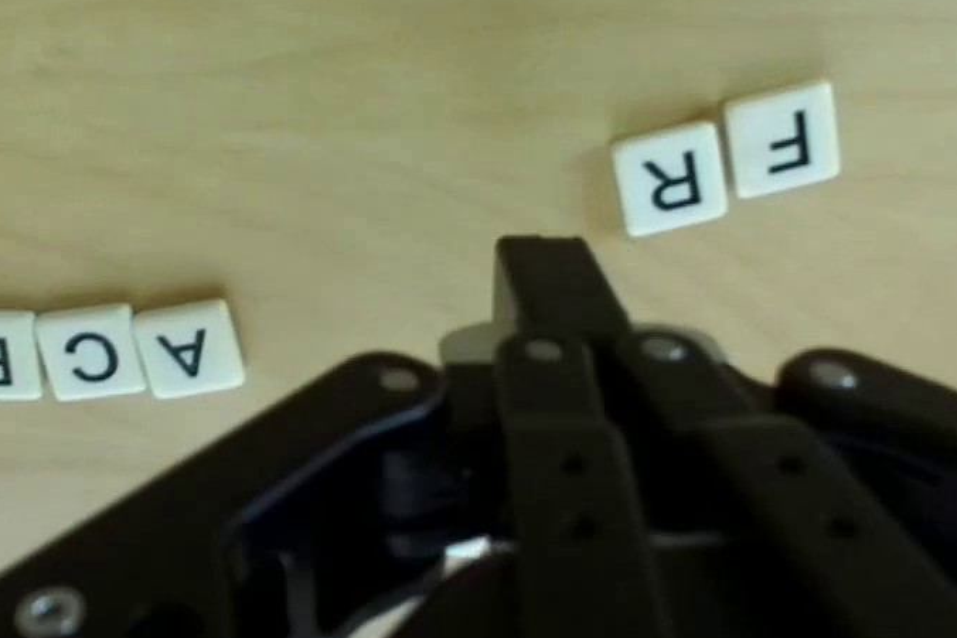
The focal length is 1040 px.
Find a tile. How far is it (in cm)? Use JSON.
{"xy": [667, 163], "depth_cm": 19.3}
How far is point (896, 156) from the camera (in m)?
0.20
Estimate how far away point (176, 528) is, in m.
0.10
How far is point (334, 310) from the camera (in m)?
0.21
